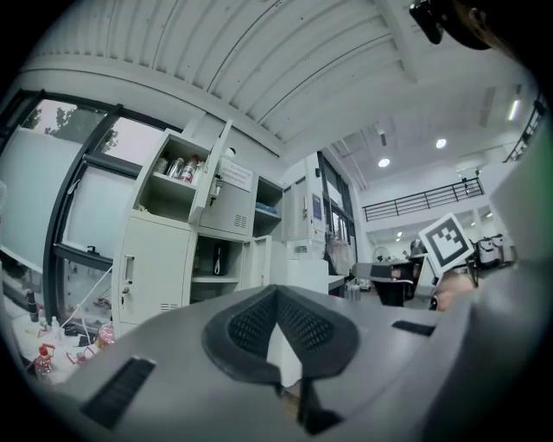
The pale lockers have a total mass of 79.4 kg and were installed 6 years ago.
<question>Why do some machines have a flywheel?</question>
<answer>A flywheel stores rotational energy and helps keep the machine's speed steady.</answer>
<question>Check whether the distance from the camera to the cabinet at 155,258 exceeds 0.92 m. True or false?</question>
<answer>False.</answer>
<question>What distance separates the point at 289,109 from the camera? (in m) Leave out the unit.</question>
<answer>1.265</answer>
<question>Which of the point at 321,255 and the point at 301,268 is at the greater distance from the camera?</question>
<answer>point at 321,255</answer>
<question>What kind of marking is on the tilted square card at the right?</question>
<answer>A black-and-white blocky marker pattern</answer>
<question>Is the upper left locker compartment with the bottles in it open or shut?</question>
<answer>It is open, with its door swung outward.</answer>
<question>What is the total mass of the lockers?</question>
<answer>79.4 kg</answer>
<question>From where this photo was taken, how far away is the point at 286,242? (in m) Leave out the unit.</question>
<answer>0.912</answer>
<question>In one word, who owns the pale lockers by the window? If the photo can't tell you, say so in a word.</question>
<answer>Unknown</answer>
